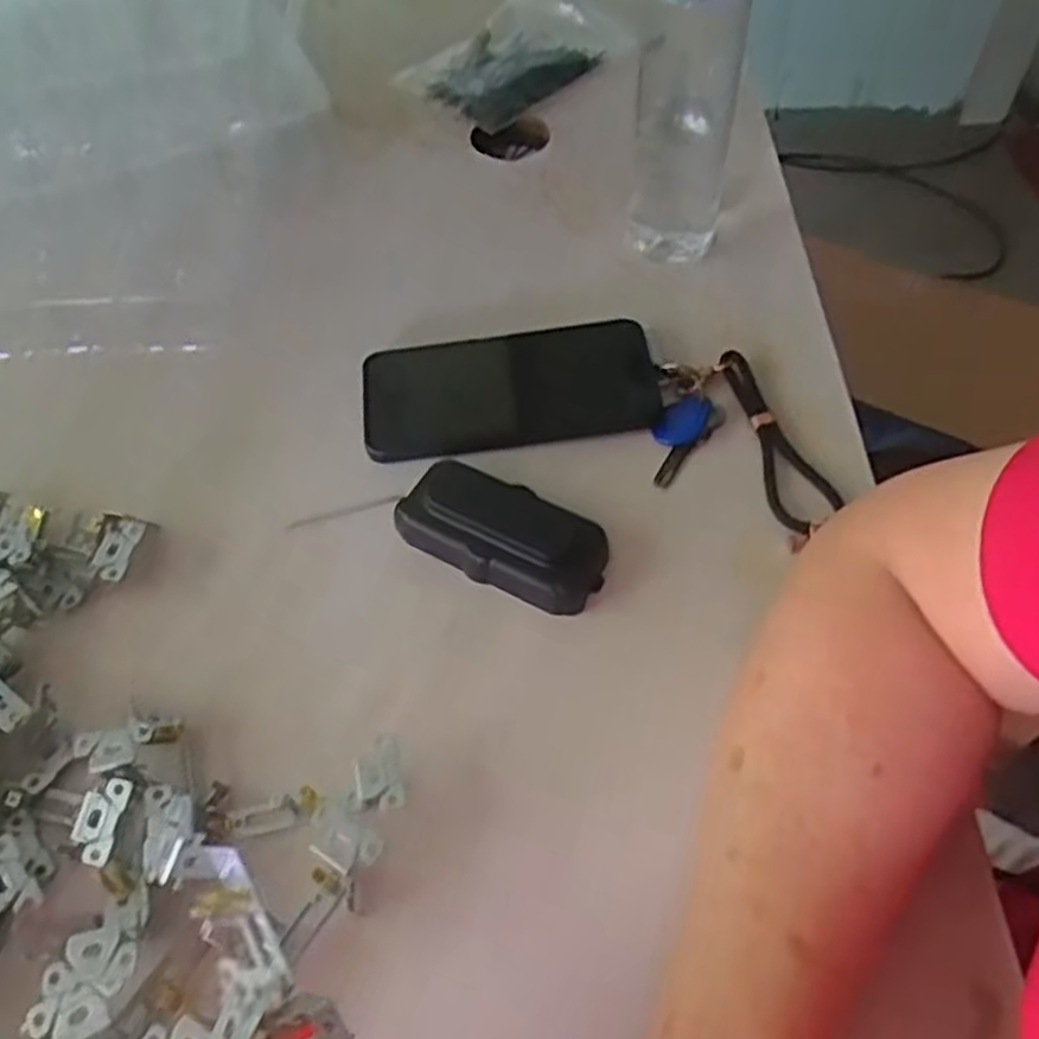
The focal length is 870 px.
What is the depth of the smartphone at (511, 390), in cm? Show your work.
Edge pixels: (362, 412), (657, 371)
Physical span across the line of sight ≈ 17.2 cm
Span in pixels = √((657 - 362)² + (412 - 371)²) = 298 px
Distance from the camera = focal length × physical span / span in pixels = 870 × 17.2 / 298 = 50.2 cm
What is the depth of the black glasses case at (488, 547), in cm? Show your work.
Edge pixels: (409, 492), (601, 587)
Physical span across the line of sight ≈ 10.8 cm
Span in pixels = √((601 - 409)² + (587 - 492)²) = 214 px
Distance from the camera = focal length × physical span / span in pixels = 870 × 10.8 / 214 = 43.9 cm
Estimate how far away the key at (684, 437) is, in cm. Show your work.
Edge pixels: (720, 407), (654, 485)
Physical span across the line of sight ≈ 5.6 cm
Span in pixels = √((720 - 654)² + (485 - 407)²) = 102 px
Distance from the camera = focal length × physical span / span in pixels = 870 × 5.6 / 102 = 47.8 cm
